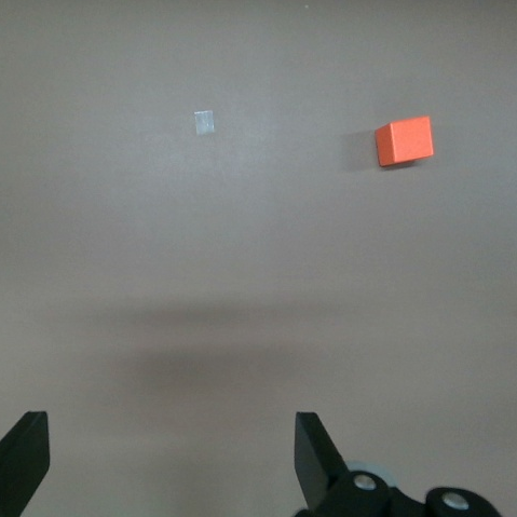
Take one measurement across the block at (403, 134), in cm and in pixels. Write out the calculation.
Physical size ≈ 5.2 cm
Edge pixels: (401, 119), (408, 161)
Apparent size = √((408 - 401)² + (161 - 119)²) = 43 px
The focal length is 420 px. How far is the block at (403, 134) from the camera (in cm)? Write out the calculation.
Depth = focal length · physical size / apparent size = 420 · 5.2 / 43 = 50.8 cm
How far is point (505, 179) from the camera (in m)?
0.56
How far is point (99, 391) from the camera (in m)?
0.62
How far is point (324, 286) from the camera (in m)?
0.59
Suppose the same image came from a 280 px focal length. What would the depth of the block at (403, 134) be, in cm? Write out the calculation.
Depth = focal length · physical size / apparent size = 280 · 5.2 / 43 = 33.9 cm
